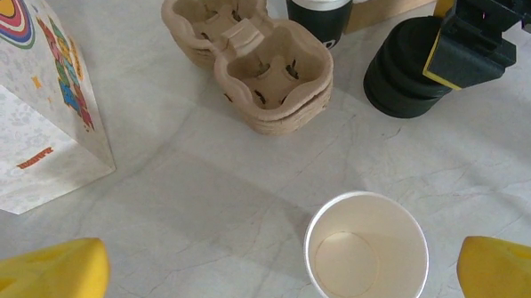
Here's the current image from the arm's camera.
Query: Suppose a robot must pull the white paper bag near (x=54, y=145), not push it, so it ends up further off-centre in the image. Which side of the white paper bag near (x=54, y=145) should the gripper hold, right or left? Return JSON.
Result: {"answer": "left"}
Query: If this image were rotated 180 degrees, which side of the gripper would the cup be on, left or right? Return JSON.
Result: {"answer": "left"}
